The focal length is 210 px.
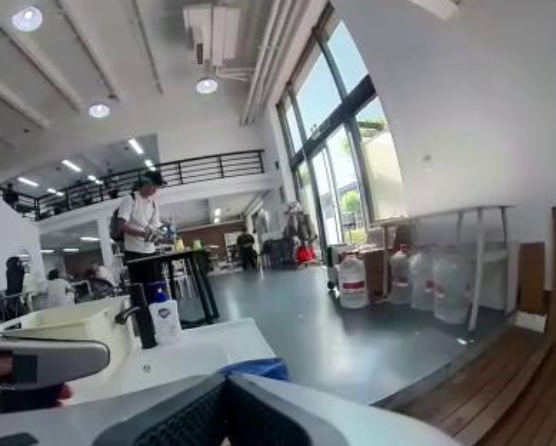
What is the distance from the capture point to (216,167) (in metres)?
6.334

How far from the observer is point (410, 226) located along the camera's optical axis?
2.168 metres

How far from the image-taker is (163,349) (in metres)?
0.418

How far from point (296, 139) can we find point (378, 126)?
2.695m

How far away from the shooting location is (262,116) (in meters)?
6.441

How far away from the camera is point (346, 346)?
1.213 meters

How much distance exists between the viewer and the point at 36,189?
4643mm

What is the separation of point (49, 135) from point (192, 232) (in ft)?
19.219

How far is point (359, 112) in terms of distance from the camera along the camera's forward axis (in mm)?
3265

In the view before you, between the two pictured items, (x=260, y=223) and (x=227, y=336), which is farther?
(x=260, y=223)

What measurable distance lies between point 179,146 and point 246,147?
6.683 feet

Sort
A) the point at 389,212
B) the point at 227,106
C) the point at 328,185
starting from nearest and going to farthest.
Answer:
the point at 389,212
the point at 328,185
the point at 227,106

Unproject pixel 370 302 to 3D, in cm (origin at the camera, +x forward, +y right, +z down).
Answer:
(195.5, 90.7, 71.4)

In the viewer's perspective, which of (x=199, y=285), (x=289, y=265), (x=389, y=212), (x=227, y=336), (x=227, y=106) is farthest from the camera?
(x=227, y=106)

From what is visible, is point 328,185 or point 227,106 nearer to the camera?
point 328,185

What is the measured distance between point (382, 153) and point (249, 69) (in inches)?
169.71

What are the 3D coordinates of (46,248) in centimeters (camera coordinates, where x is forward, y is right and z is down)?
(453.4, -736.0, 41.0)

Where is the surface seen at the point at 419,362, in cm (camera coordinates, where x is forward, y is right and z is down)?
(89.5, 75.6, 64.9)

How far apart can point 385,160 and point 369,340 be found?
8.174 ft

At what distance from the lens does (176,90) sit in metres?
5.878

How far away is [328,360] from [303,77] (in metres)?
5.135

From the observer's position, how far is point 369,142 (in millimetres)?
3191

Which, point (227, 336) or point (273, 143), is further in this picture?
point (273, 143)
